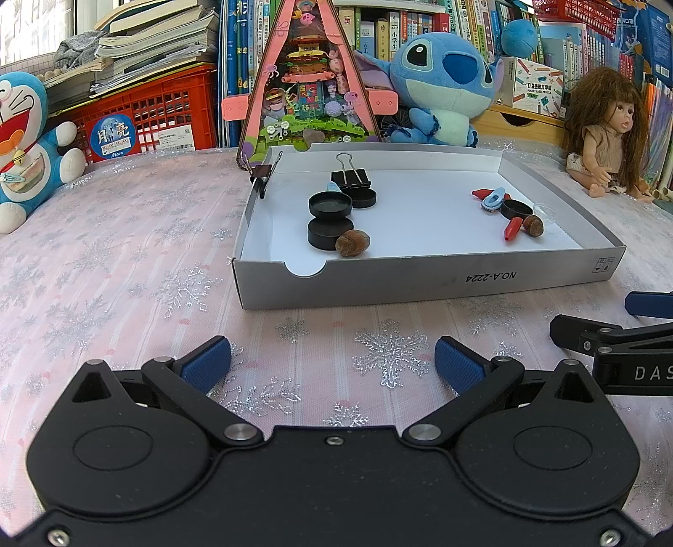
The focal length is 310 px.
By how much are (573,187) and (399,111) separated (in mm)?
296

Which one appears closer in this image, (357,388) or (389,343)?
(357,388)

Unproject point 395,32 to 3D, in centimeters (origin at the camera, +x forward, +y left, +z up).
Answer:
(39.6, -9.7, 37.3)

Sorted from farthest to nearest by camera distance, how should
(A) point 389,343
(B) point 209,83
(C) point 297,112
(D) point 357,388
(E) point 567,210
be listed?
1. (B) point 209,83
2. (C) point 297,112
3. (E) point 567,210
4. (A) point 389,343
5. (D) point 357,388

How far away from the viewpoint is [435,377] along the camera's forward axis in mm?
141

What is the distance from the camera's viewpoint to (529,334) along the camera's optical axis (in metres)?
0.16

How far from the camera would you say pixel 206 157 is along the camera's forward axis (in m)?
0.40

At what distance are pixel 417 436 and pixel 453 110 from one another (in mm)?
392

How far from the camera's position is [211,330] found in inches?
6.39

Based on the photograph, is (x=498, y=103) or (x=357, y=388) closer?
(x=357, y=388)

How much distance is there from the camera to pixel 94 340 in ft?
0.49

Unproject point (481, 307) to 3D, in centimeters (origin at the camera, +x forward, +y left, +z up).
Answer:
(17.7, -9.0, -2.6)

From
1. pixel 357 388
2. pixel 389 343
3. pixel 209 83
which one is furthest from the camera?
pixel 209 83

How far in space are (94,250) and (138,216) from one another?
0.06 m

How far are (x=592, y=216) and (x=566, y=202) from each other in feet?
0.13

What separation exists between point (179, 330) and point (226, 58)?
1.344 ft

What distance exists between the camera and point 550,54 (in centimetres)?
39.7

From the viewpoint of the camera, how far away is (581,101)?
35.1cm

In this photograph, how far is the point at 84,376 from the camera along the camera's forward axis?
6.6 cm

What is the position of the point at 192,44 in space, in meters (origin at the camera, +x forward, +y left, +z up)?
(0.323, 0.198, 0.306)

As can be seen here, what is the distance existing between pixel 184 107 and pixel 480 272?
45.2 centimetres

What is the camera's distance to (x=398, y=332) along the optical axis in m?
0.16

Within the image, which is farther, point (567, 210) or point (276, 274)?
point (567, 210)
